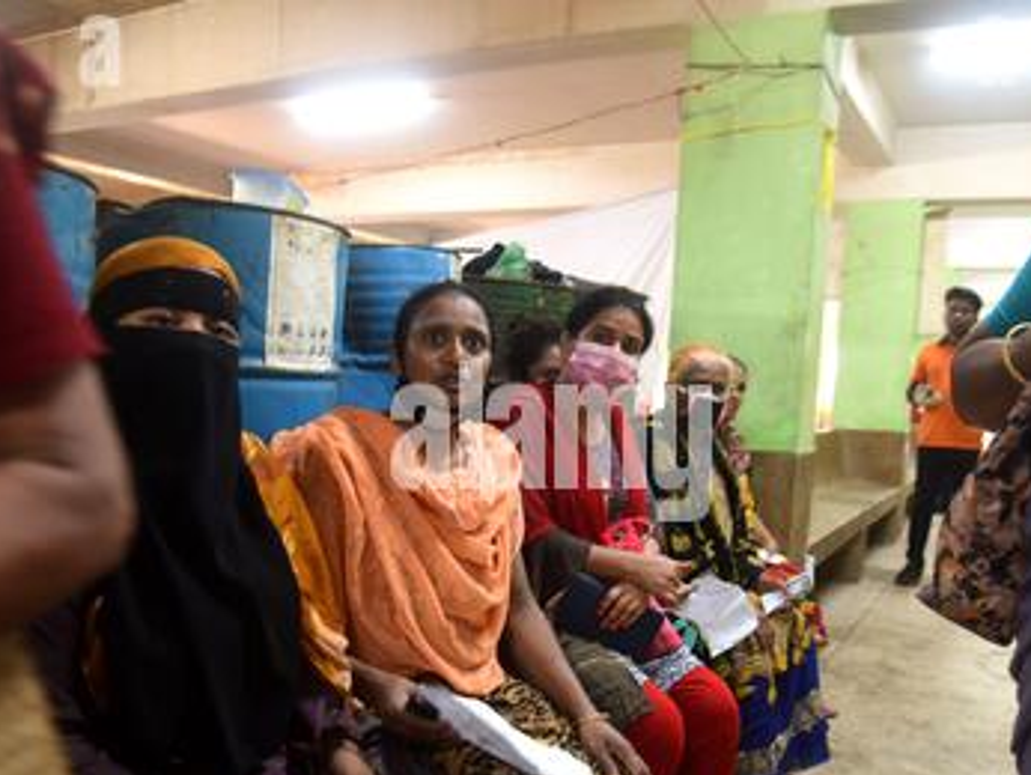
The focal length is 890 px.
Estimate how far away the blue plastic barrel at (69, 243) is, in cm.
147.0
